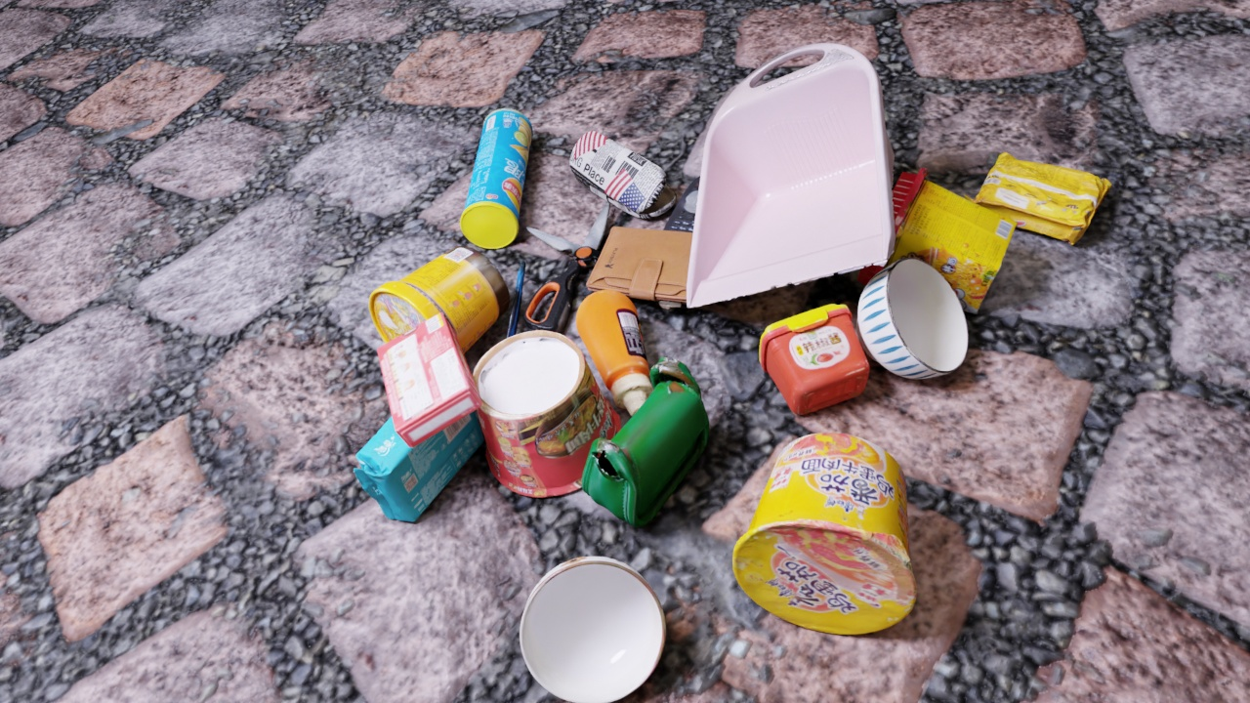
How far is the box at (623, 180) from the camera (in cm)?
111.4
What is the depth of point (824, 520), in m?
0.659
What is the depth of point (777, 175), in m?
0.845
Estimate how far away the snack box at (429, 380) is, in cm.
83.7
